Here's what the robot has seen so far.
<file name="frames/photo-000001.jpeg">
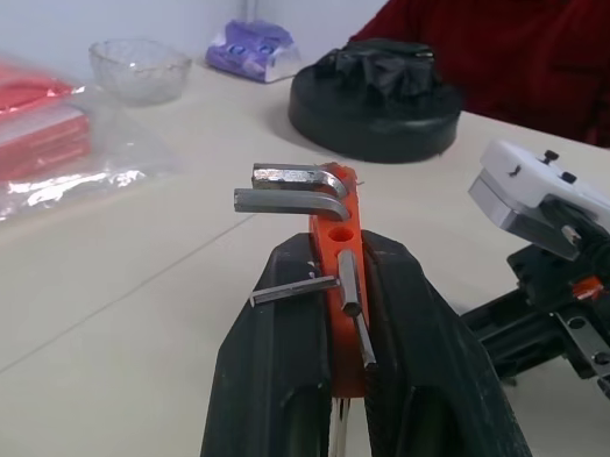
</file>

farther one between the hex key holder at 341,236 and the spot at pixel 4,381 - the spot at pixel 4,381
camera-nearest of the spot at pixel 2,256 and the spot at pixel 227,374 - the spot at pixel 227,374
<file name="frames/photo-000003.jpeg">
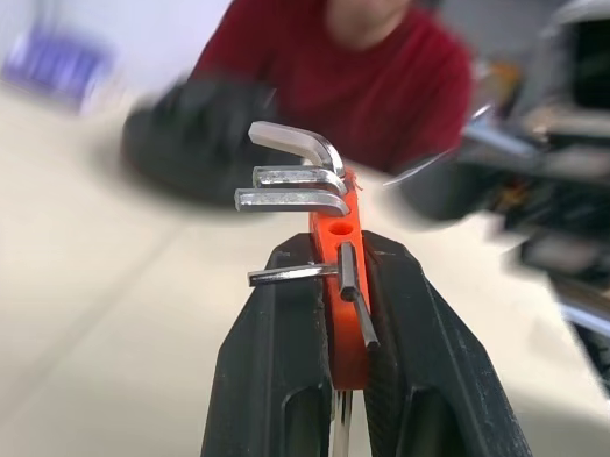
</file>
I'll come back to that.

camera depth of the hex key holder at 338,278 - 2.9 in
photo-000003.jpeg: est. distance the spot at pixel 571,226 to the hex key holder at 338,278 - 4.9 in
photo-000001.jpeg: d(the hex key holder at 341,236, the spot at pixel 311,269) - 0.4 in
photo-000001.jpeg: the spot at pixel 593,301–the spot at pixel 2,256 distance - 12.7 in
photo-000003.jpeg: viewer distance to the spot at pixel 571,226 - 6.3 in
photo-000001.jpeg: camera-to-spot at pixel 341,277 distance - 2.8 in
